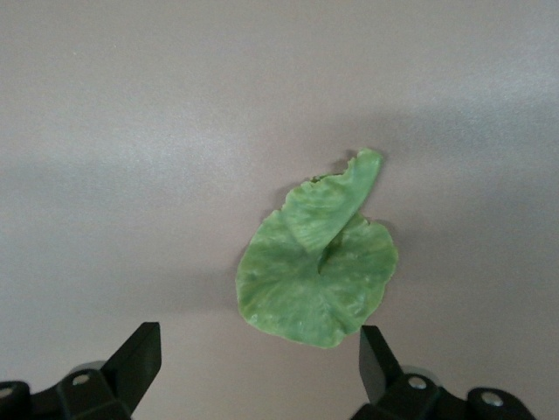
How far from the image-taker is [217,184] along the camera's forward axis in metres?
0.237

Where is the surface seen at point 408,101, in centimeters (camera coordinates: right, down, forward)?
(8.2, -7.2, 21.8)

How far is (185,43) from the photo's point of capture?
0.220 meters

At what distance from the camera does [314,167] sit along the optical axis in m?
0.231

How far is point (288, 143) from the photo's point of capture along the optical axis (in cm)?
22.8

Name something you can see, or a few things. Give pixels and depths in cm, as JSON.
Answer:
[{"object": "curled leaf", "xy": [319, 263], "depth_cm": 23.7}]

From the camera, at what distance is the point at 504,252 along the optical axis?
9.18 inches

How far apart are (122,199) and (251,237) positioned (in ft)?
0.318

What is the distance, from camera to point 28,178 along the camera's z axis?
0.245 metres

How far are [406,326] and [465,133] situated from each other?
142 millimetres

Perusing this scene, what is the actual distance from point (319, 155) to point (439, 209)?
0.090 m

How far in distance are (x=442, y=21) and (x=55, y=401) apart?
0.866ft

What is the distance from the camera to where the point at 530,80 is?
211 mm

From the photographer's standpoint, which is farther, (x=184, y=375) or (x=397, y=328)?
(x=184, y=375)

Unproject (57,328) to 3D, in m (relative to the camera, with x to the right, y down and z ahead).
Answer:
(-0.181, 0.092, 0.269)

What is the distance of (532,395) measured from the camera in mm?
254

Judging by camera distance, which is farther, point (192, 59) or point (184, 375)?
point (184, 375)

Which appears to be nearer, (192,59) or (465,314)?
(192,59)
